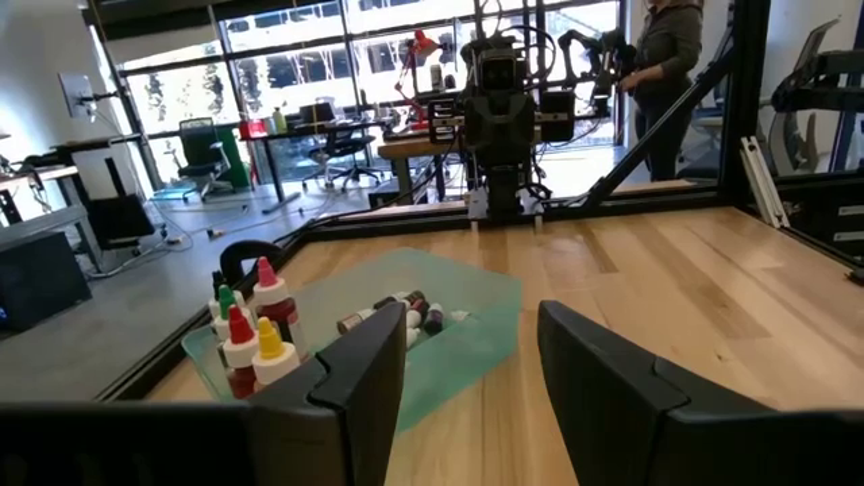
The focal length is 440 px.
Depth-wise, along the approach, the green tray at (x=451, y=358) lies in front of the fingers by twenty centimetres.
